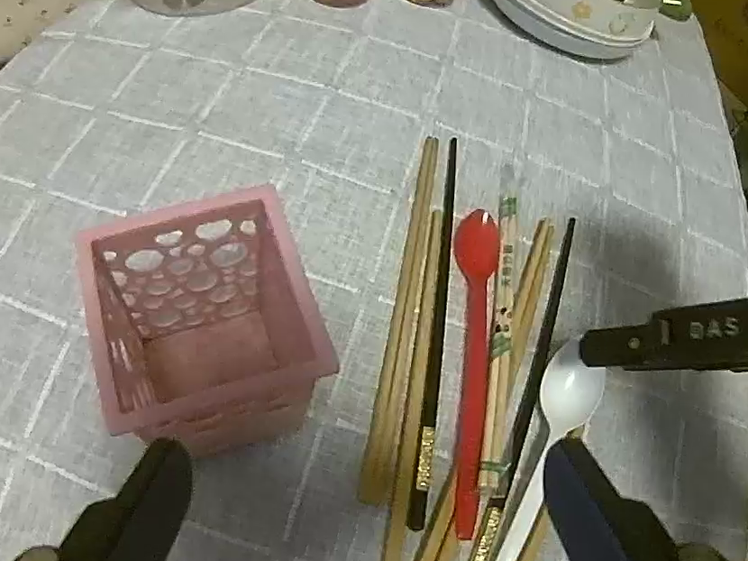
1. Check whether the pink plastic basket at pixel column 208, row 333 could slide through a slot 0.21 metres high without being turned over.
yes
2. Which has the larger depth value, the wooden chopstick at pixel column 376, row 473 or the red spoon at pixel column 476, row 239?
the red spoon
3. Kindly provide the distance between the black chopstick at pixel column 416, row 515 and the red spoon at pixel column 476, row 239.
roughly 0.157 metres
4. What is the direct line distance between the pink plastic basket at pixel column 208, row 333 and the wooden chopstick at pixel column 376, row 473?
roughly 0.107 metres
